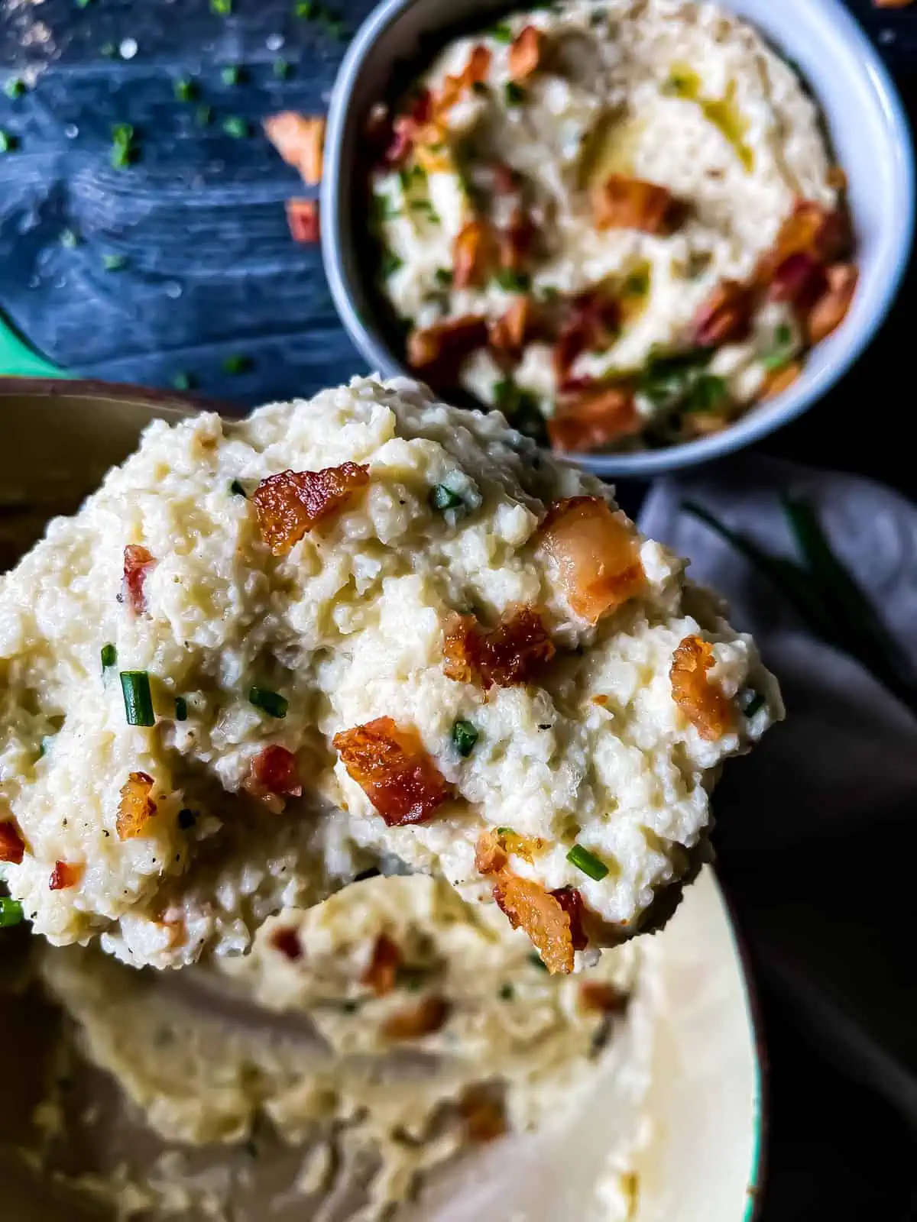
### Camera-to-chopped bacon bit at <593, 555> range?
Maybe 7.5 inches.

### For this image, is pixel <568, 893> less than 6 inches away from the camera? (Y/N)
N

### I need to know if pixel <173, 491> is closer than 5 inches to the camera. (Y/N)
N

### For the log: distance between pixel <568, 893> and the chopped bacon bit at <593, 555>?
I'd say 1.4 inches.

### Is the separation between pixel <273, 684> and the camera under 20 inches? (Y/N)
Y

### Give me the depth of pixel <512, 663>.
The depth is 7.3 inches.

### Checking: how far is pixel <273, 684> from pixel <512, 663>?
Approximately 1.1 inches.

